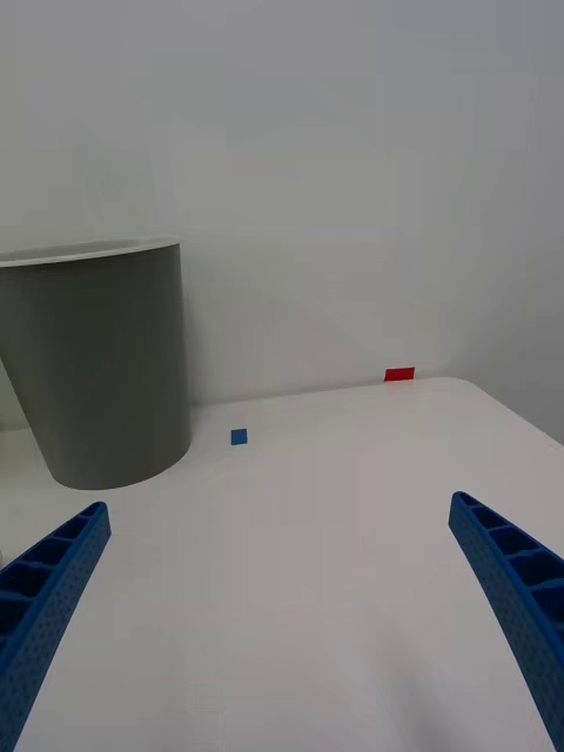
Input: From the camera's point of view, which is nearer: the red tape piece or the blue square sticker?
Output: the blue square sticker
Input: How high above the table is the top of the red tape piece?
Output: 0.6 in
